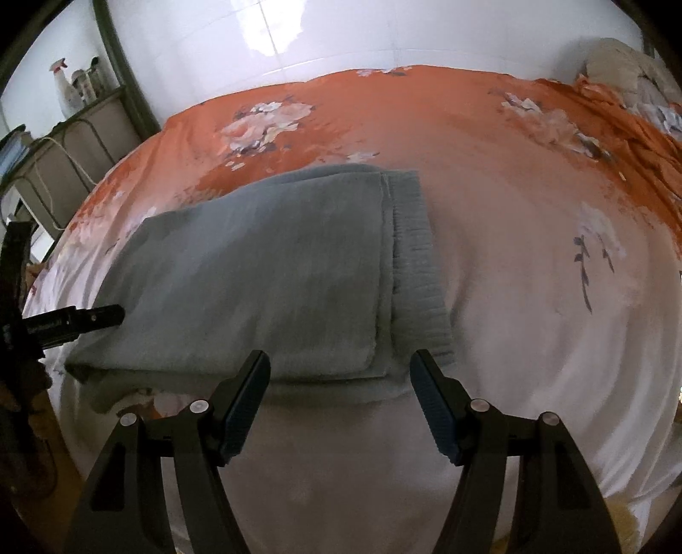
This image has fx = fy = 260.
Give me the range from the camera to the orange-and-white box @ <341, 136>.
I can't find the orange-and-white box in this picture.
I'd like to know which is nearer the camera: point <519, 262> or point <197, 275>.
The nearer one is point <519, 262>.
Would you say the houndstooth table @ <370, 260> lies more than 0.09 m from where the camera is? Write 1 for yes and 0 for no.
The camera can't see the houndstooth table from here.
What is the distance between the camera and point <301, 468>?
0.115 m from the camera.
